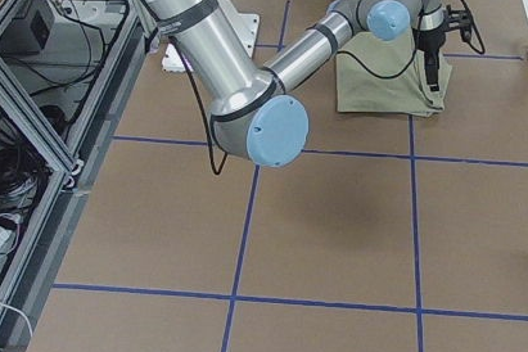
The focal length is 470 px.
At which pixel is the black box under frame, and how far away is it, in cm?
(28, 34), 244.9 cm
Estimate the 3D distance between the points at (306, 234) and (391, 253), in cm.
20.1
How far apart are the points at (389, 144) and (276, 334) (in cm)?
56.6
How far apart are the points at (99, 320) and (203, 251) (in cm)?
25.1
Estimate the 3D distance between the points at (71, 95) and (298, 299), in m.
1.890
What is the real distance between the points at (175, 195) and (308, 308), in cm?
43.7
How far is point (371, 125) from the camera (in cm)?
130.3
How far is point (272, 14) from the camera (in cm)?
156.9
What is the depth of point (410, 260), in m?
1.073
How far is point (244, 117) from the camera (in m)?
0.724
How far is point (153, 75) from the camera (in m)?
1.406
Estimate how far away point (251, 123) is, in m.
0.725
